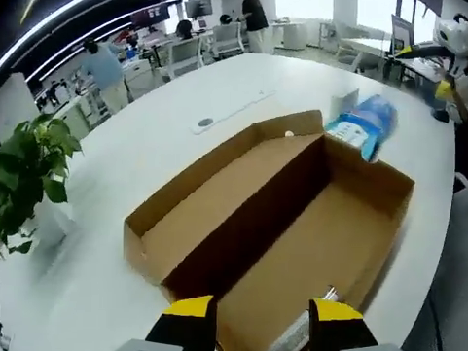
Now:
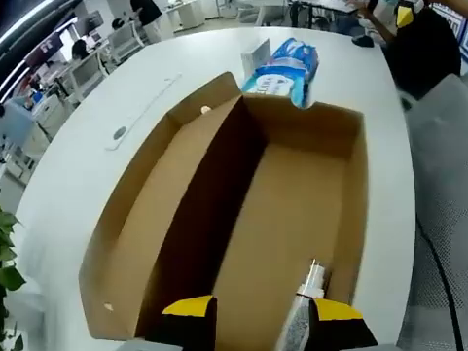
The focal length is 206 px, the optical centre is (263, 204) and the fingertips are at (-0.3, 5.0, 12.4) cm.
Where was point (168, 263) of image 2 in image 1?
[210, 245]
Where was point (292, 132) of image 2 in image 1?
[353, 178]
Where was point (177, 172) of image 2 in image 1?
[251, 176]
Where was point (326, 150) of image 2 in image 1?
[375, 203]
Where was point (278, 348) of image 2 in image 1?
out of view
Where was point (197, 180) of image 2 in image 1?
[264, 190]
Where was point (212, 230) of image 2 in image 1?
[259, 234]
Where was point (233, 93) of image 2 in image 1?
[316, 130]
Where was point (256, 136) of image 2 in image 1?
[323, 172]
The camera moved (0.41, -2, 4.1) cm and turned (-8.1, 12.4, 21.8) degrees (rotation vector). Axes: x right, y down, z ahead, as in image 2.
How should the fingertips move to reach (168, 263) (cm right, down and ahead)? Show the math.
In image 1: (210, 245)
Lens distortion: too large to triangulate
Estimated depth ≈ 16.4 cm
Right of the camera ≈ -8.4 cm
Down from the camera ≈ 5.2 cm
From the fingertips = (right, down, depth) - fingertips = (-8.4, 5.2, 16.4) - (-0.3, 5.0, 12.4) = (-8.1, 0.2, 4.0) cm
Between the fingers? no
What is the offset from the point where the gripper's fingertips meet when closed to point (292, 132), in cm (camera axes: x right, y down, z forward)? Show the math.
In image 1: (353, 178)
Lens distortion: small
Without the rotation = (353, 178) rotated by (8.1, -12.4, -21.8) degrees = (286, 128)
Shift in x = 286 - 292 = -6 px, too small to triangulate
Estimated depth ≈ 26.7 cm
Right of the camera ≈ 3.9 cm
Down from the camera ≈ -9.8 cm
From the fingertips = (right, down, depth) - fingertips = (3.9, -9.8, 26.7) - (-0.3, 5.0, 12.4) = (4.2, -14.8, 14.3) cm
Between the fingers? no
